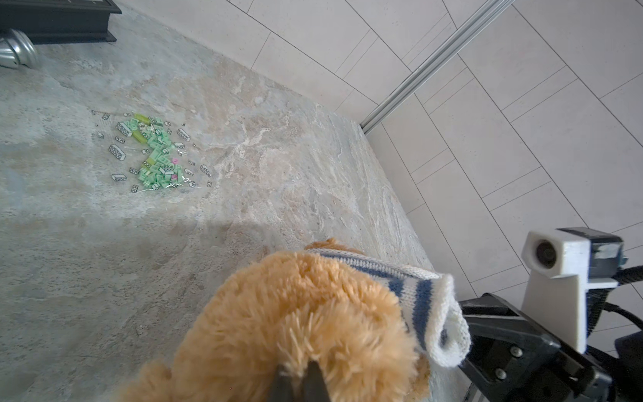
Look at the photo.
Query: depth from camera for point (578, 293)
No need to be exact. Write numbers in words.
Result: Twenty centimetres
Query: What is the direct line distance between point (32, 191) and point (317, 60)? No need to be exact. Write numbers in words.
Result: Fifty-nine centimetres
Query: If I'm looking through this camera, how far away is point (285, 15)? No need to be exact. Write numbers in words.
Result: Fifty-four centimetres
Query: Does the camera see point (32, 191) from a shorter distance than point (317, 60)?
Result: Yes
Query: the depth at point (28, 83)? No need to be exact. Write numbers in words.
Result: Twenty-three centimetres
Query: Tell me whether point (596, 70) is closer to the camera than point (51, 358).
Result: No
